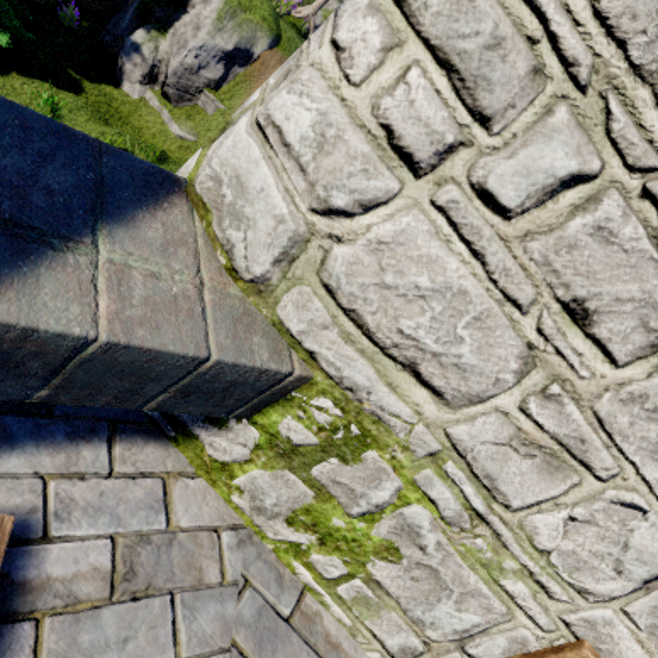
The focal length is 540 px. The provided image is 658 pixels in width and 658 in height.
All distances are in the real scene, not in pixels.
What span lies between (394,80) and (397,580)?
2517mm

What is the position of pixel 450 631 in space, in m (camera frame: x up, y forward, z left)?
(-1.60, 3.11, -0.66)

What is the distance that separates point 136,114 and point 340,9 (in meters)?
11.5

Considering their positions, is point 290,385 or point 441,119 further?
point 290,385

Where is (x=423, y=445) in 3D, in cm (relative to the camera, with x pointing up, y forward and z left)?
(-52, 255, -44)

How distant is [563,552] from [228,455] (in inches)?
67.0

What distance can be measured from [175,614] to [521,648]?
1.77 metres

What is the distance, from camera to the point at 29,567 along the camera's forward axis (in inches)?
93.1

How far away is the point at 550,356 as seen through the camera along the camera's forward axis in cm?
214

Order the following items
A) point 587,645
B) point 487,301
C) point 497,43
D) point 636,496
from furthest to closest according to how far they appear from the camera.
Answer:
point 587,645 → point 636,496 → point 487,301 → point 497,43

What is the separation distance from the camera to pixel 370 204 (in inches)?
81.0

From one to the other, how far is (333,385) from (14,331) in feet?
4.34

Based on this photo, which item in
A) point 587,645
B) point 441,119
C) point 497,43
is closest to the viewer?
point 497,43

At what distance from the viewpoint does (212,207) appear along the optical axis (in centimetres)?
241

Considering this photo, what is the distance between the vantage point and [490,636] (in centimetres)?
303

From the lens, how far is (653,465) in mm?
2237

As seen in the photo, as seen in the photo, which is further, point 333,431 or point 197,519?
point 197,519

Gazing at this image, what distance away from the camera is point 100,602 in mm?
2519

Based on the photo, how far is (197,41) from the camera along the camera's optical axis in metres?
11.3

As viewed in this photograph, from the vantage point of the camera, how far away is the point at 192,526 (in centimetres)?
298

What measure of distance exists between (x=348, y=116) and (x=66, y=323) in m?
1.21

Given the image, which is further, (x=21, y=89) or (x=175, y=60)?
(x=175, y=60)

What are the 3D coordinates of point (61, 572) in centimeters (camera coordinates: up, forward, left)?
(-99, 245, 110)
